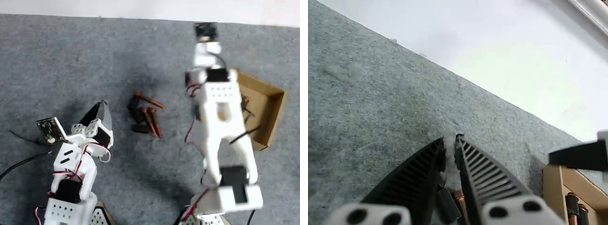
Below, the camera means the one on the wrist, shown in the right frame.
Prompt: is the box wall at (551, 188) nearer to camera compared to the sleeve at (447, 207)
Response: no

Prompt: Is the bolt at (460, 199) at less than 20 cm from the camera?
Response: no

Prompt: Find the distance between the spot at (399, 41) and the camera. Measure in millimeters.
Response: It's roughly 437 mm from the lens.

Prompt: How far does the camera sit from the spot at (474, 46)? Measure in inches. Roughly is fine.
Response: Looks like 18 in.

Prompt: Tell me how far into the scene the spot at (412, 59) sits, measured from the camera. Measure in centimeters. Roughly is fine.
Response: 42 cm from the camera.

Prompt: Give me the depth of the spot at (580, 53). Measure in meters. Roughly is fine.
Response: About 0.48 m.

